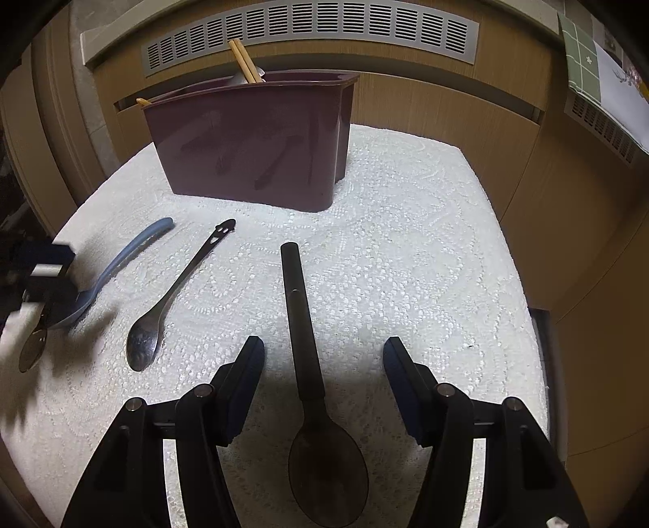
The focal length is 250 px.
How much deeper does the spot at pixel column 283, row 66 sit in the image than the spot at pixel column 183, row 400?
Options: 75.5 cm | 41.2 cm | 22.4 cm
22.4 cm
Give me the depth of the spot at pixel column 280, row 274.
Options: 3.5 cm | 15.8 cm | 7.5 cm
15.8 cm
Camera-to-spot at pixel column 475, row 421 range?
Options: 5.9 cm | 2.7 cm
5.9 cm
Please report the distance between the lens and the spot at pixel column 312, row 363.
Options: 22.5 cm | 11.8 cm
11.8 cm
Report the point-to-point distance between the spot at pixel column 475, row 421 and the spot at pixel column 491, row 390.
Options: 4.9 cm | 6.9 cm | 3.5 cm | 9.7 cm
6.9 cm
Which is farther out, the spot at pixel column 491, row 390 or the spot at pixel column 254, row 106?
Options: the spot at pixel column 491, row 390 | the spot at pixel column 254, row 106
the spot at pixel column 254, row 106
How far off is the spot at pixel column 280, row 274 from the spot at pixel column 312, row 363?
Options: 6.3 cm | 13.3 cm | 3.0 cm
6.3 cm
